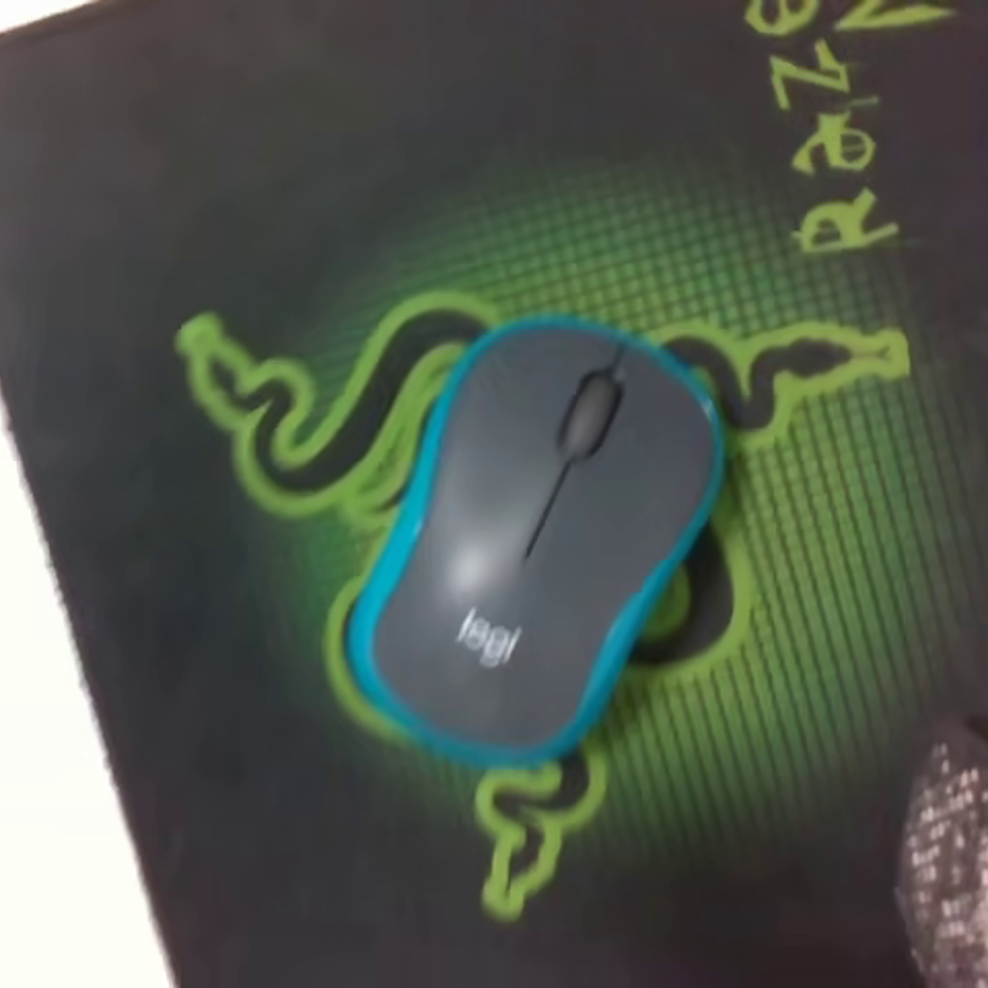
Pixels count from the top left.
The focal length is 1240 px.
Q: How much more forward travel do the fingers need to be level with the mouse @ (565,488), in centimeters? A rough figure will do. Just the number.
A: 12
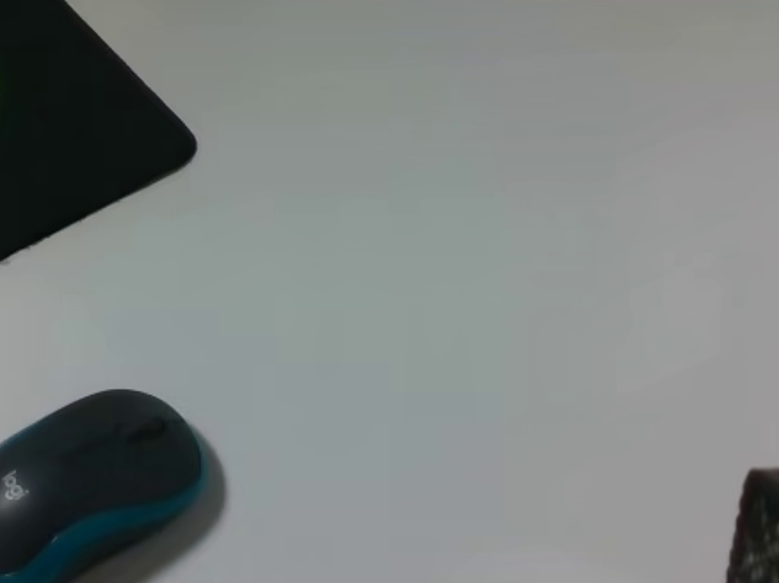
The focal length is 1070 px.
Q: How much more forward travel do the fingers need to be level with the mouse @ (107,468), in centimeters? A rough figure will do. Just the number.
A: 23
